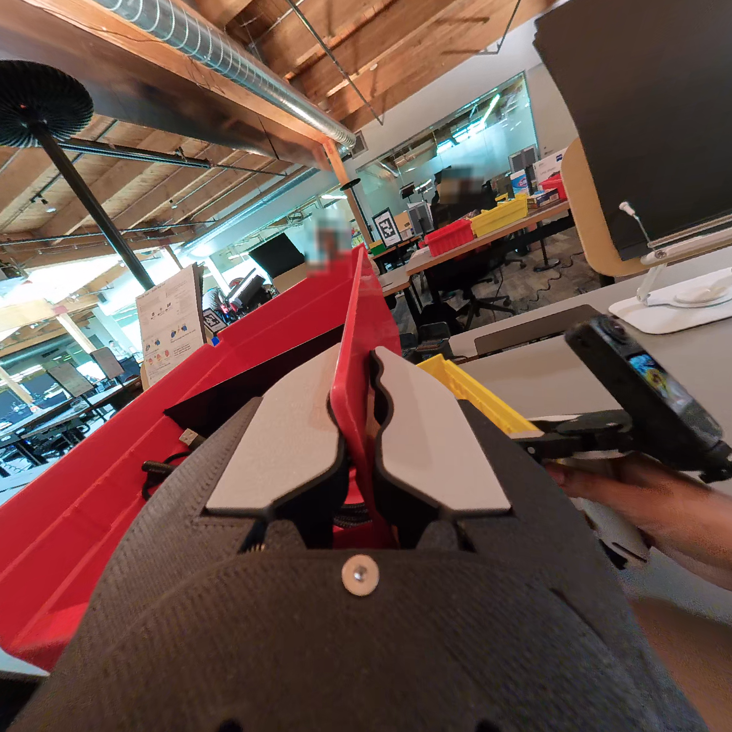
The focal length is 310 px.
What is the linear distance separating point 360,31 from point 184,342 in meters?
5.628

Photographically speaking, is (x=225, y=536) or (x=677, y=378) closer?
(x=225, y=536)

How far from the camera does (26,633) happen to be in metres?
0.151

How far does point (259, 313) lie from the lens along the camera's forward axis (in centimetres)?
35.7

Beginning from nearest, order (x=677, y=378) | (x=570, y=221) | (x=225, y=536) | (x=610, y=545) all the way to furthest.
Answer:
1. (x=225, y=536)
2. (x=610, y=545)
3. (x=677, y=378)
4. (x=570, y=221)

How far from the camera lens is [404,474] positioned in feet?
0.232

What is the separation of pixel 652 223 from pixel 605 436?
1.416 ft

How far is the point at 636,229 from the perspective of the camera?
0.462 metres

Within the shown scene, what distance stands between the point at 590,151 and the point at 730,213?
0.204 metres

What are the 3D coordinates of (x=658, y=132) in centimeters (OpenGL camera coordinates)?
(42.7, 34.0, -44.8)

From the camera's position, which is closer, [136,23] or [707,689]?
[707,689]

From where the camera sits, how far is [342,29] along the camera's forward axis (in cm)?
337.5

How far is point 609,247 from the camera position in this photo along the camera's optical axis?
0.481 metres

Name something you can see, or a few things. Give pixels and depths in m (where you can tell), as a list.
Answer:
- grey tabletop (546, 356): 0.594 m
- red plastic storage bin (277, 341): 0.368 m
- black cable (158, 467)

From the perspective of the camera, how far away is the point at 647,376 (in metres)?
0.210

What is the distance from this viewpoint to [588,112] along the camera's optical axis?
0.485m

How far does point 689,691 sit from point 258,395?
36.4 centimetres

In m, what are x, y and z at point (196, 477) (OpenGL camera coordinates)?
(-0.039, -0.025, -0.070)
